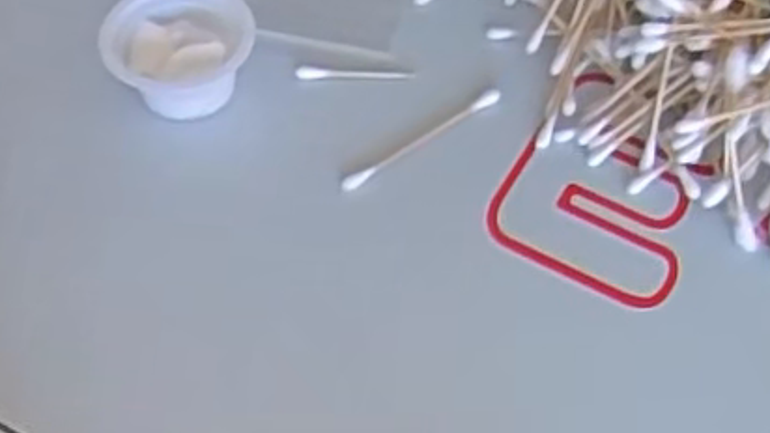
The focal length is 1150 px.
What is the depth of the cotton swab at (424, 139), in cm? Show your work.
Opposite edges: (340, 188), (499, 90)
Real size ≈ 6.9 cm
Size in pixels = √((499 − 340)² + (188 − 90)²) = 187 px
Distance from the camera = focal length × real size ÷ size in pixels = 1150 × 6.9 ÷ 187 = 42.4 cm
